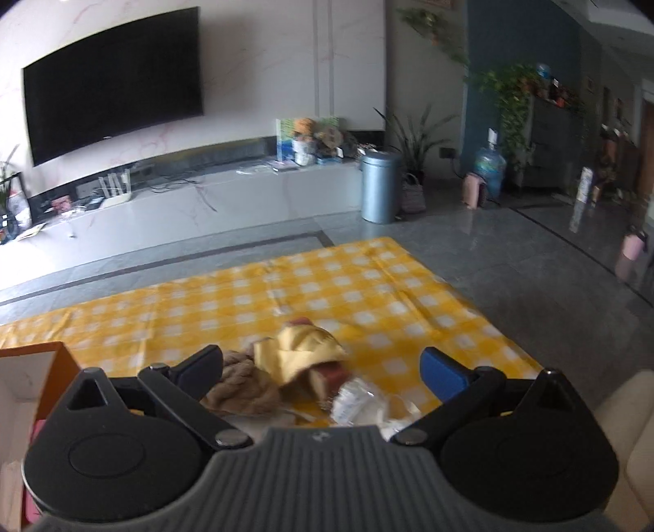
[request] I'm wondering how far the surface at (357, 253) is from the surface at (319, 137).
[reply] 1.34 m
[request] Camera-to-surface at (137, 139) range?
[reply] 1.45 m
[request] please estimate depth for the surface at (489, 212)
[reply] 1.95 m
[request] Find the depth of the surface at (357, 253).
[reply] 0.67 m
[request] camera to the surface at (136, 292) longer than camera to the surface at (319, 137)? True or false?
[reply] false
